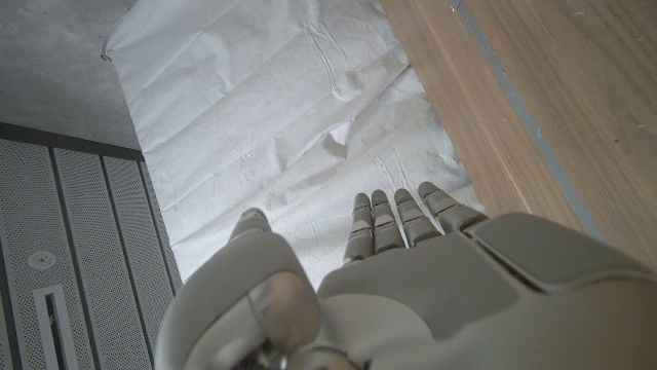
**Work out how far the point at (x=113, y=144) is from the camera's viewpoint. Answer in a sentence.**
From where the picture was taken, the point at (x=113, y=144) is about 135.8 centimeters away.

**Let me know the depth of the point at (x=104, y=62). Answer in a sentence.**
From the lens, the point at (x=104, y=62) is about 94.7 centimeters away.

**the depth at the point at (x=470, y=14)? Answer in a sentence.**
Looking through the camera, the point at (x=470, y=14) is about 26.9 centimeters away.

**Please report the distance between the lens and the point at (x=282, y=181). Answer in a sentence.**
From the lens, the point at (x=282, y=181) is about 61.3 centimeters away.

